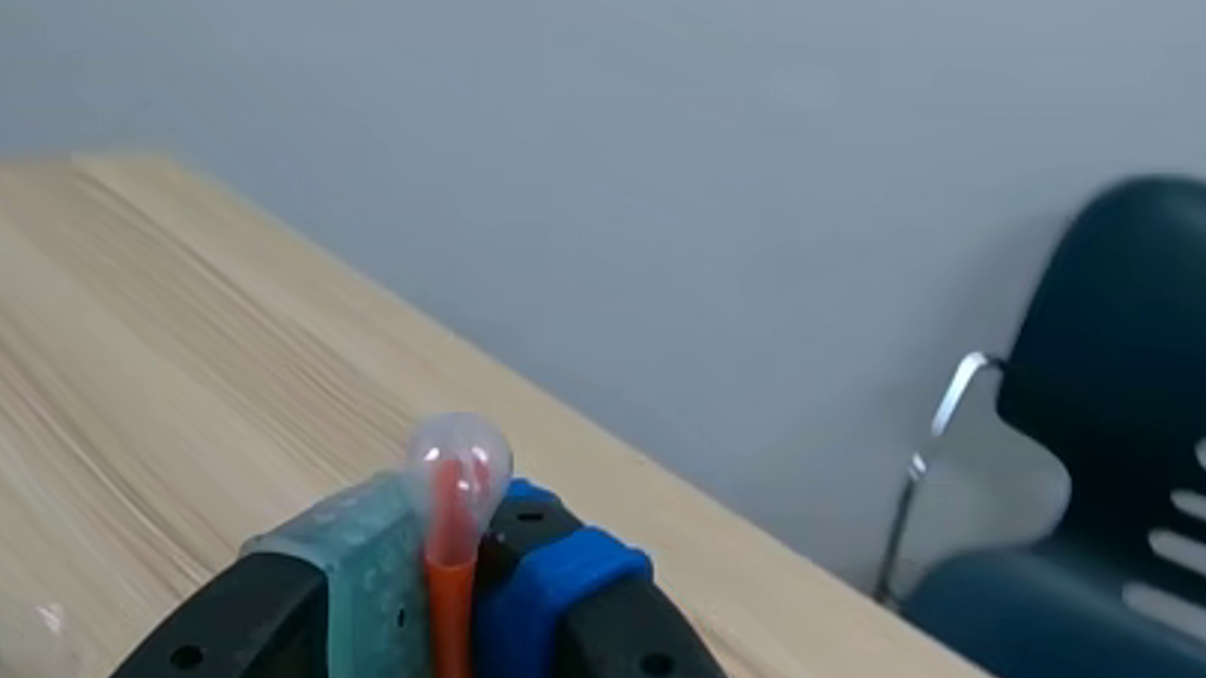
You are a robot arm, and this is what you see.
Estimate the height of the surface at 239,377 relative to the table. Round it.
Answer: Approx. 0 centimeters.
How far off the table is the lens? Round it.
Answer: Approx. 29 centimeters.
